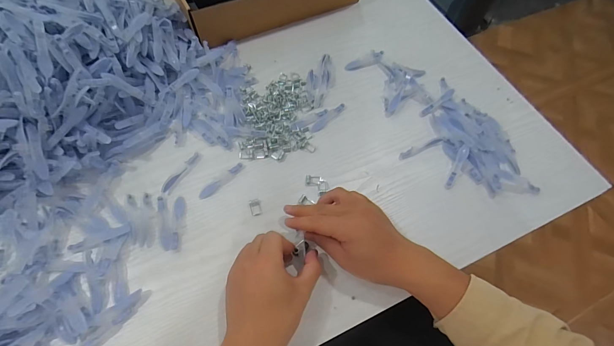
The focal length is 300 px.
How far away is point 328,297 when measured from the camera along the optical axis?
0.389 meters

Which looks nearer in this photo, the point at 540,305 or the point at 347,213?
the point at 347,213

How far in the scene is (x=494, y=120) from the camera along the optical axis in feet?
1.660

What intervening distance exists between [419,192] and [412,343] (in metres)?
0.222

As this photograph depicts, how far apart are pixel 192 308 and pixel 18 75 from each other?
0.369 m

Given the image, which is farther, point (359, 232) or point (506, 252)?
point (506, 252)

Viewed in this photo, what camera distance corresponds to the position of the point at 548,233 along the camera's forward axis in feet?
3.669

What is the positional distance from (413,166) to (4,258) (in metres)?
0.569

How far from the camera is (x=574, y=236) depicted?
1129mm

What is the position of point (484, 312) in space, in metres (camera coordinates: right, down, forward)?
(0.198, 0.156, 0.339)

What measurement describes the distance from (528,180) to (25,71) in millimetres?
716

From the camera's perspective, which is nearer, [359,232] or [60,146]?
[359,232]

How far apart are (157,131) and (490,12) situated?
165.4 centimetres

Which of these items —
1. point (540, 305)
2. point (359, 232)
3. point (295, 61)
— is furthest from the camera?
point (540, 305)

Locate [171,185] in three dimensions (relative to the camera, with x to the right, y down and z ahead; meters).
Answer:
(-0.198, 0.018, 0.444)

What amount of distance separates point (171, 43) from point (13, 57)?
0.675 ft

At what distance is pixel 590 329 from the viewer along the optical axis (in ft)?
3.500

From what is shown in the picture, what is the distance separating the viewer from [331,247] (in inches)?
14.98

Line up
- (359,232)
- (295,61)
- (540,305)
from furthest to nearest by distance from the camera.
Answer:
(540,305) → (295,61) → (359,232)

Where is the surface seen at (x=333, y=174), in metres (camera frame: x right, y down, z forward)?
(0.041, 0.002, 0.468)

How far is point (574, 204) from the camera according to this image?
1.445 feet

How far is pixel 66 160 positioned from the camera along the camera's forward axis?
1.353 feet

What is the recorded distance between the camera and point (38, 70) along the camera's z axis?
39.6 cm
